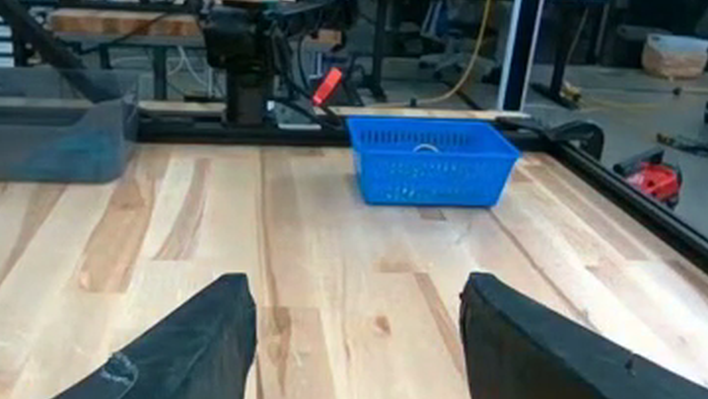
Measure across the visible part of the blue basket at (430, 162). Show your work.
Physical size ~ 14.3 cm
Edge pixels: (355, 160), (512, 163)
Size in pixels = sqrt((512 - 355)**2 + (163 - 160)**2) = 157 px
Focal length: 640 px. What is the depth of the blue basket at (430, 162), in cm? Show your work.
Depth = focal length * physical size / size in pixels = 640 * 14.3 / 157 = 58.3 cm
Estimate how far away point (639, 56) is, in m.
5.084
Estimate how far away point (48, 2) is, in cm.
175.5
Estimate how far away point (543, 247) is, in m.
0.538
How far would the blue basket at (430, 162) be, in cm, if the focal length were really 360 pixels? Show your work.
Depth = focal length * physical size / size in pixels = 360 * 14.3 / 157 = 32.8 cm
